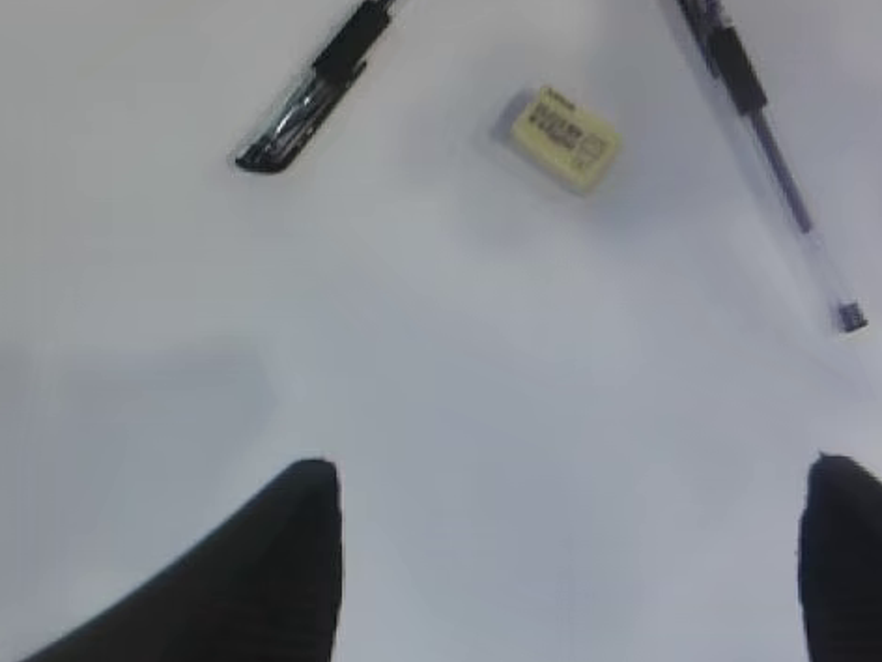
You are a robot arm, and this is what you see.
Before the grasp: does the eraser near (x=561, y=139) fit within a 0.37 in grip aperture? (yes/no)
no
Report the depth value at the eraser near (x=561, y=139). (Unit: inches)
11.6 in
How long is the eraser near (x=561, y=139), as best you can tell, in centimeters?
3.4 cm
